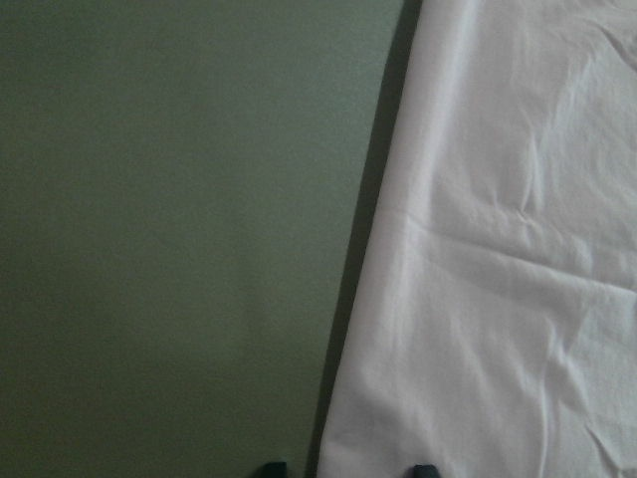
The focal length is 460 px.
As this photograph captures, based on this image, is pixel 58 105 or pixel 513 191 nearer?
pixel 58 105

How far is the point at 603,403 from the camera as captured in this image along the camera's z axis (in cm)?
19.2

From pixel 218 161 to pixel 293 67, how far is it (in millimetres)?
47

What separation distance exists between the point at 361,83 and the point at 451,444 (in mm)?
140

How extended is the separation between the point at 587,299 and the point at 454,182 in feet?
0.257

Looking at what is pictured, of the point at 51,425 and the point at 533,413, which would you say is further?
the point at 533,413

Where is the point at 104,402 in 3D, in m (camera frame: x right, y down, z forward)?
(-0.063, 0.047, 0.135)

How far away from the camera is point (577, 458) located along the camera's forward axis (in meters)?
0.183

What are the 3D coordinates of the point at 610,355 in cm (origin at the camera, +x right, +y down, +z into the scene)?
(12.5, 4.9, 19.8)

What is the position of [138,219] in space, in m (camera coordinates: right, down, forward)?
(-0.057, -0.007, 0.146)

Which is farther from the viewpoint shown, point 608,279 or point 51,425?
point 608,279

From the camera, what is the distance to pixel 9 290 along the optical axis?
0.434 ft

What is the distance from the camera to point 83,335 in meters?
0.136

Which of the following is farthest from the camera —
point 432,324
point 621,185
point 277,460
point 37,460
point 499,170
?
point 621,185

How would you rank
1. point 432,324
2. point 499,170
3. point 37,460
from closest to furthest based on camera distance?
point 37,460 < point 432,324 < point 499,170

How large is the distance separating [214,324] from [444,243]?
3.60 inches

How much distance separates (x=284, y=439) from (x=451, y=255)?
9.1cm

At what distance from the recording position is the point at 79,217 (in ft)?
0.462

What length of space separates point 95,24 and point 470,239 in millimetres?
154

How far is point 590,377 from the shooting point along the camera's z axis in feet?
0.629

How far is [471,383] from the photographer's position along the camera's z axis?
17.4 centimetres

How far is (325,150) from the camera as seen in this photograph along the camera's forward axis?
171mm

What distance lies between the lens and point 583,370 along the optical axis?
191mm
